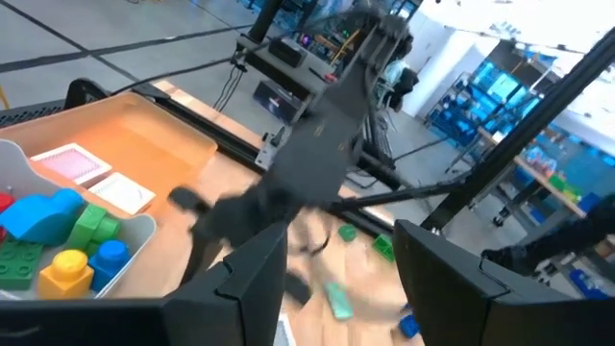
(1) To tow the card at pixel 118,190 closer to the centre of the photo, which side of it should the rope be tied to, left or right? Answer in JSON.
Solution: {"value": "right"}
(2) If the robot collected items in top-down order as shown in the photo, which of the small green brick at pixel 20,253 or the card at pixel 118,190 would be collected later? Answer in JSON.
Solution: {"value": "the small green brick"}
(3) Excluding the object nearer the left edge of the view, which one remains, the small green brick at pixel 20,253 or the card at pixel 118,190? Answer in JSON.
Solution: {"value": "the card"}
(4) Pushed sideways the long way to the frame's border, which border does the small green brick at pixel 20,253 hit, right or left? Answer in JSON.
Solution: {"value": "right"}
